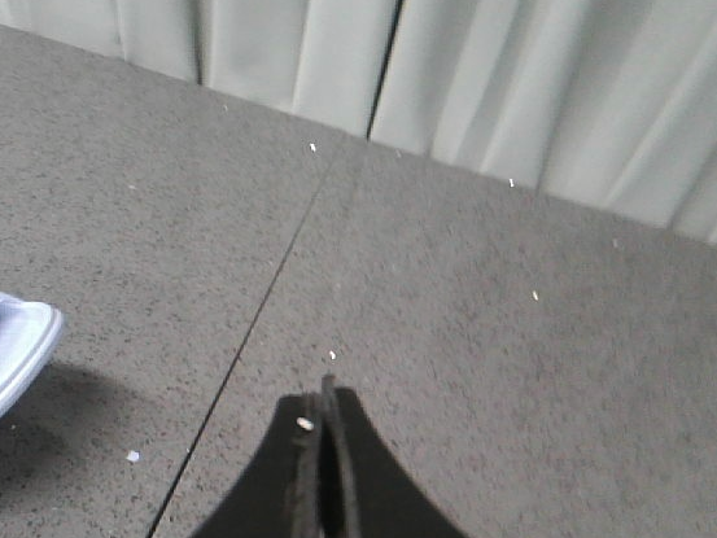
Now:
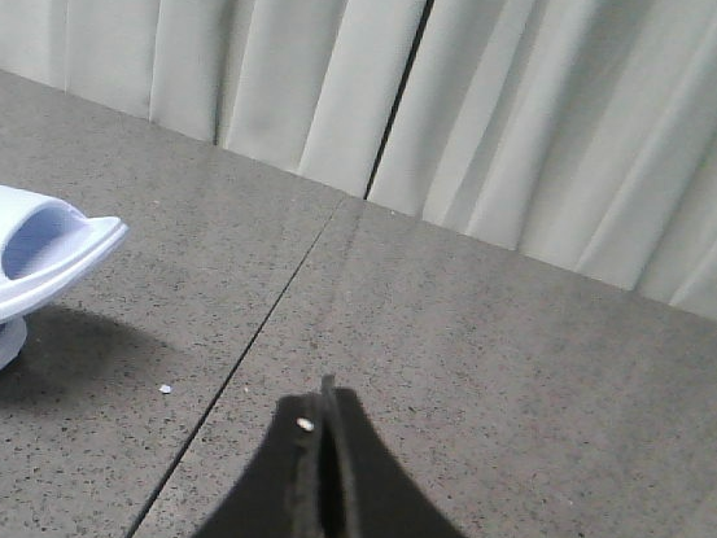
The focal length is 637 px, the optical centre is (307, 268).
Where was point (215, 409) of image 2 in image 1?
[185, 475]
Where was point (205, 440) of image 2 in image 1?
[172, 518]
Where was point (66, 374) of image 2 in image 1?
[32, 451]
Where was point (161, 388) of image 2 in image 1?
[129, 455]
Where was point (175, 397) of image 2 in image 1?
[143, 465]
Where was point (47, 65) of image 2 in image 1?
[6, 4]
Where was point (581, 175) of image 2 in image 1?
[612, 105]
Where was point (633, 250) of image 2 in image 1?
[669, 186]
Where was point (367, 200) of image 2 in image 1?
[370, 139]
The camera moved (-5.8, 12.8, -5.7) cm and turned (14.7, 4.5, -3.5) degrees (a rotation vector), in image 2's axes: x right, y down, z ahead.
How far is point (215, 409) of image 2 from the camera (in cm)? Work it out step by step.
Match in image 1: (185, 475)
Lens distortion: small
Corrected for the turn = (185, 475) rotated by (-14.7, -4.5, 3.5) degrees = (92, 673)
Parallax in y = 673 - 409 = 264 px
Pixels from centre = 673 - 268 = 405 px
Depth = (focal length * move down - pixels from centre * move ahead) / parallax = (637 * 12.8 - 405 * (-5.7)) / 264 = (8153.6 - (-2308.5)) / 264 = 10462.1 / 264 = 39.6 cm
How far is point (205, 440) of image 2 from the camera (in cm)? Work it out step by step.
Match in image 1: (172, 518)
Lens distortion: small
Corrected for the turn = (172, 518) rotated by (-14.7, -4.5, 3.5) degrees = (70, 729)
Parallax in y = 729 - 440 = 289 px
Pixels from centre = 729 - 268 = 461 px
Depth = (focal length * move down - pixels from centre * move ahead) / parallax = (637 * 12.8 - 461 * (-5.7)) / 289 = (8153.6 - (-2627.7)) / 289 = 10781.3 / 289 = 37.3 cm
